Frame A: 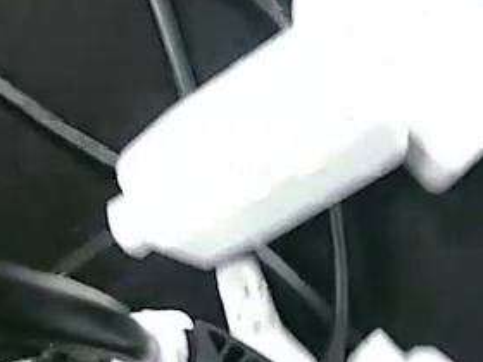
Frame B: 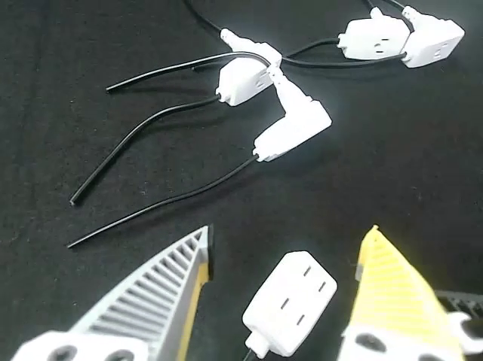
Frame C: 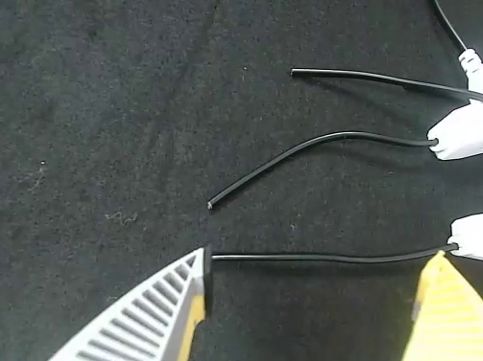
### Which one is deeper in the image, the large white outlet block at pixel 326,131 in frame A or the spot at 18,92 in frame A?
spot at 18,92 in frame A

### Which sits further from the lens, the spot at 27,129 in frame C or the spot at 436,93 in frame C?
spot at 436,93 in frame C

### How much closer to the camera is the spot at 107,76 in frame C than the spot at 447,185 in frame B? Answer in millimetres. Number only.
34

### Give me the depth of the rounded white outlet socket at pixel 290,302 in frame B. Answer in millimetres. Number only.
178

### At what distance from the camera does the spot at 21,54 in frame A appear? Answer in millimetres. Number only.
180

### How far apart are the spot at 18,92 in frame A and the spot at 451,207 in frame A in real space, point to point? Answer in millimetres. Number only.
99

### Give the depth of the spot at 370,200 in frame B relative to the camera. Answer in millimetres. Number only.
239

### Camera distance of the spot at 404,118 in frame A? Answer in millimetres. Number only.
155

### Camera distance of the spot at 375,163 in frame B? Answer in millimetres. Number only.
253

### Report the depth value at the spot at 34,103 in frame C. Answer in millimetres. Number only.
205

